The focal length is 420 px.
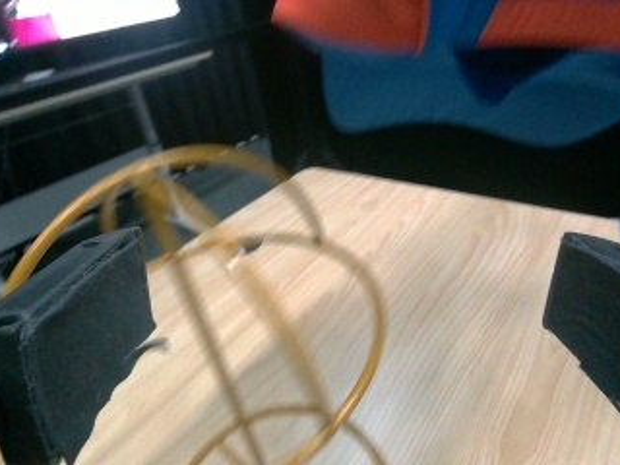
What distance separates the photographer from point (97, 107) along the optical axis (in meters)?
1.908

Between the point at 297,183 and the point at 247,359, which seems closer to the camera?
the point at 247,359

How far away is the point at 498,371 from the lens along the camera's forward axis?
355mm

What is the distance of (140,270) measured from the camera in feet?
0.288

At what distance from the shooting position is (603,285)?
0.077 meters

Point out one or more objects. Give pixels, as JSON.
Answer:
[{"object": "gold wire stand", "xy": [217, 320]}, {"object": "blue-and-orange cap", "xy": [496, 66]}]

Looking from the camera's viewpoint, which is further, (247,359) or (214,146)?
(214,146)

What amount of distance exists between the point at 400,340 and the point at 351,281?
0.339 feet

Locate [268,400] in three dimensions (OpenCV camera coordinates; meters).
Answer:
(-0.037, 0.146, 0.365)

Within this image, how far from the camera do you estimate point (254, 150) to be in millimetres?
2655

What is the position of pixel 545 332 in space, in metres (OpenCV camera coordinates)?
(0.214, 0.091, 0.382)

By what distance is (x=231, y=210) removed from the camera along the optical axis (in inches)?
79.48

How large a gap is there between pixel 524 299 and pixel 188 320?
1.168ft

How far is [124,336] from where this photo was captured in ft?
0.270

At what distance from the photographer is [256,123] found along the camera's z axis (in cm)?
277.3

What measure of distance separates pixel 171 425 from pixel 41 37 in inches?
76.75

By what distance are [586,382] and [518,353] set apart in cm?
5.2
